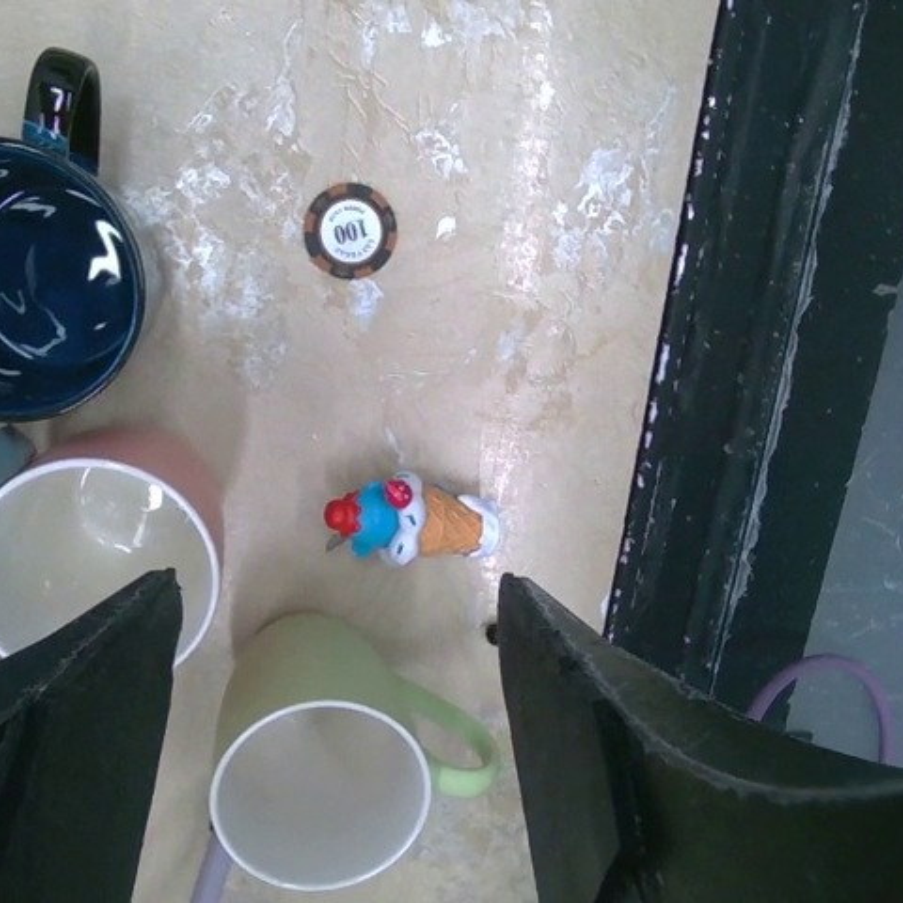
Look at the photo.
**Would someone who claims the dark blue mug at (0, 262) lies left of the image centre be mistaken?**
No

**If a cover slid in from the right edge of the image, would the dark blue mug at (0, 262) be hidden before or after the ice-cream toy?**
After

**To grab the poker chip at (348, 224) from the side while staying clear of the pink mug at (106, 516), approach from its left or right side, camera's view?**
Right

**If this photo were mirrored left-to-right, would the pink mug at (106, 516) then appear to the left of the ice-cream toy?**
No

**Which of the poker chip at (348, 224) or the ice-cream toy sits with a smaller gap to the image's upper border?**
The poker chip

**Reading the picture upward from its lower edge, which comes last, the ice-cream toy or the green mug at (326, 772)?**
The ice-cream toy

